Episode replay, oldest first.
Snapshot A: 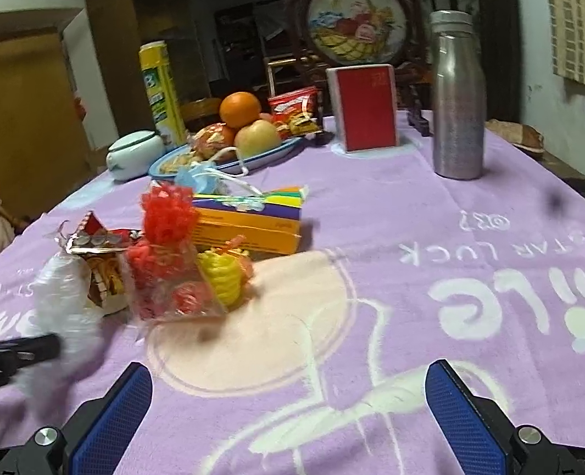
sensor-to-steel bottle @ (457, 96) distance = 35.2 centimetres
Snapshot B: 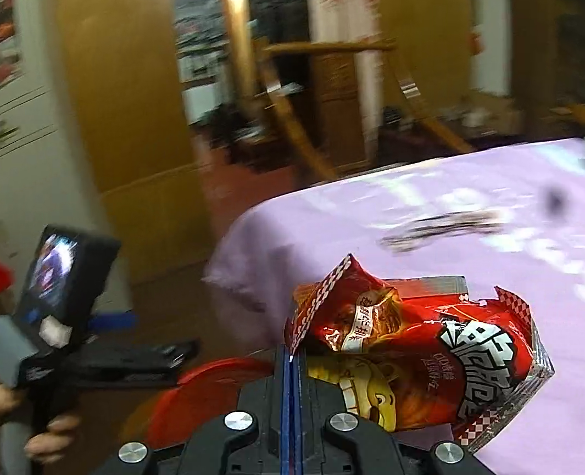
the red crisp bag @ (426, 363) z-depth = 10.9 centimetres
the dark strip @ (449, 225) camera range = 33.4 centimetres
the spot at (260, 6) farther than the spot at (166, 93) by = 185.9 centimetres
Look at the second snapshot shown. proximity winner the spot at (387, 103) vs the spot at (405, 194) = the spot at (405, 194)
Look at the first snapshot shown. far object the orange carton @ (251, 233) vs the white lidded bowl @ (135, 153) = the white lidded bowl
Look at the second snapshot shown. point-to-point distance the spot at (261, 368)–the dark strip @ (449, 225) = 30.2 centimetres
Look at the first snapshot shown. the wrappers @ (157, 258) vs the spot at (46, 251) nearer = the wrappers @ (157, 258)
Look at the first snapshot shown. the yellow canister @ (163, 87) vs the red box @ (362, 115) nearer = the red box
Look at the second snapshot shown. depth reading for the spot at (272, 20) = 338.6 centimetres
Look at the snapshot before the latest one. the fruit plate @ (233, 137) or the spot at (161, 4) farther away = the spot at (161, 4)
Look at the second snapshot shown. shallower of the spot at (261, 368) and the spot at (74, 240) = the spot at (74, 240)
